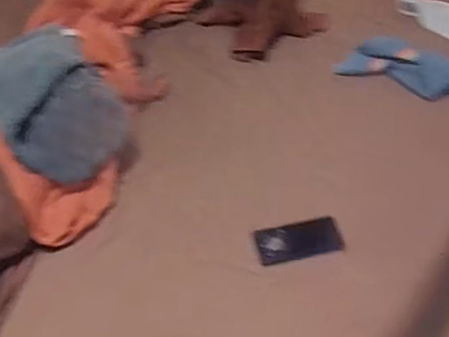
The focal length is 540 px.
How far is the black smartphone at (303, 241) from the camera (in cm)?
102.1
